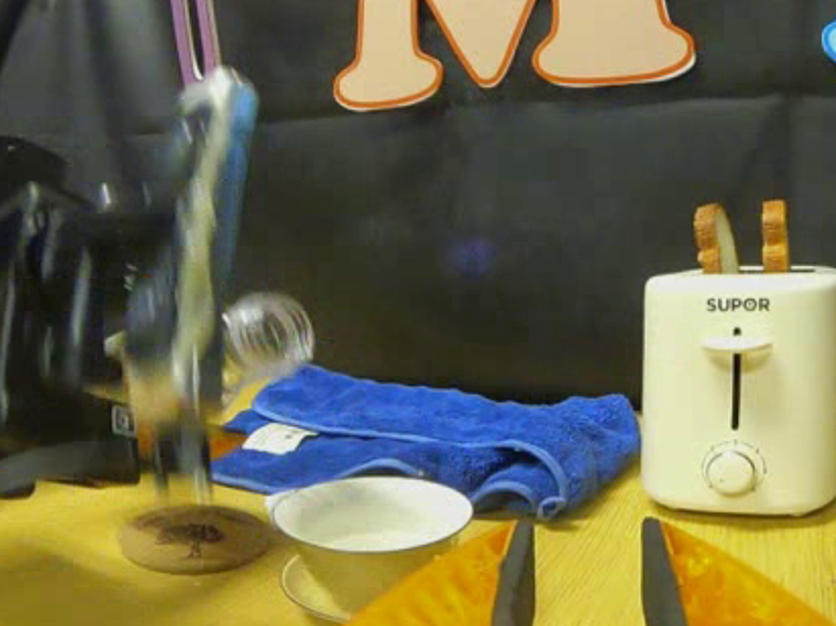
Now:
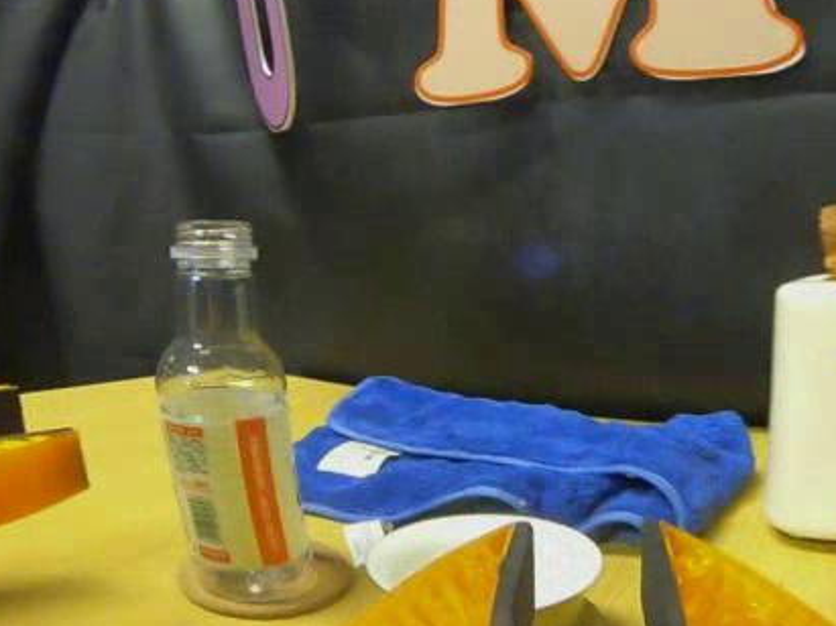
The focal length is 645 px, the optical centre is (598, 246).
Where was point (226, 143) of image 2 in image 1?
[158, 143]
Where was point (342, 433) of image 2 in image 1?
[265, 416]
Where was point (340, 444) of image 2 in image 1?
[263, 425]
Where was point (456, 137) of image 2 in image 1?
[373, 139]
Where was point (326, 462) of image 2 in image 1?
[250, 441]
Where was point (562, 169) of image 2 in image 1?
[469, 170]
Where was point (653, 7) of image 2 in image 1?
[556, 17]
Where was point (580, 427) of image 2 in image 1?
[480, 409]
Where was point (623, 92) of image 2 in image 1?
[526, 98]
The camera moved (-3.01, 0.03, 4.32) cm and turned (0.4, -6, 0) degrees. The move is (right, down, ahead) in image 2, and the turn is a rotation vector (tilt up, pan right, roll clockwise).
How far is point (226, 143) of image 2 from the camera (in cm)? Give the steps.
Same point in image 1: (158, 143)
Lens distortion: too large to triangulate
Estimated depth: about 77.8 cm
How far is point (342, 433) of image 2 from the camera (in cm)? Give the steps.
Same point in image 1: (265, 416)
Lens distortion: too large to triangulate
Estimated depth: about 47.3 cm
